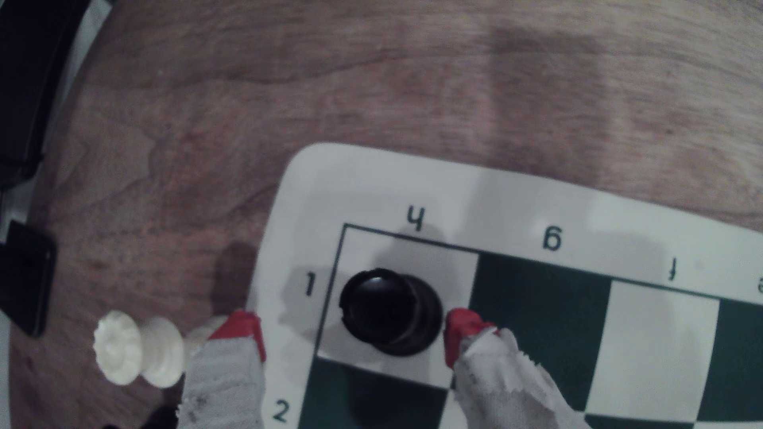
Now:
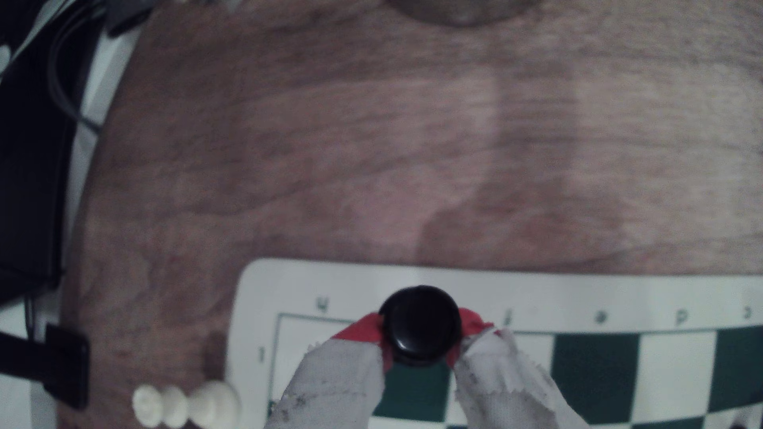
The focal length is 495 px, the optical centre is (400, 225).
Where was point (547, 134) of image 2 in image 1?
[697, 57]
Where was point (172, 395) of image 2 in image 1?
[160, 335]
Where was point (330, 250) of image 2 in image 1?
[429, 141]
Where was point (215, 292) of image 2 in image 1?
[244, 186]
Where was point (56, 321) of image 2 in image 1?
[24, 218]
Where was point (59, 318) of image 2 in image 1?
[28, 214]
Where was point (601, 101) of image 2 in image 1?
[742, 42]
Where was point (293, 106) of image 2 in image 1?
out of view
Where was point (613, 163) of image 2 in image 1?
[758, 109]
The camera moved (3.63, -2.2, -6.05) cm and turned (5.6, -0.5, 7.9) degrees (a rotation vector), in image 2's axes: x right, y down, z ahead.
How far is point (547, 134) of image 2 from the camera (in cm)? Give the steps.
Same point in image 1: (697, 57)
Lens distortion: too large to triangulate
Depth by eye ≈ 19.9 cm
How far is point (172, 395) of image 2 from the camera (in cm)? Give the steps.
Same point in image 1: (160, 335)
Lens distortion: too large to triangulate
Depth by eye ≈ 15.8 cm
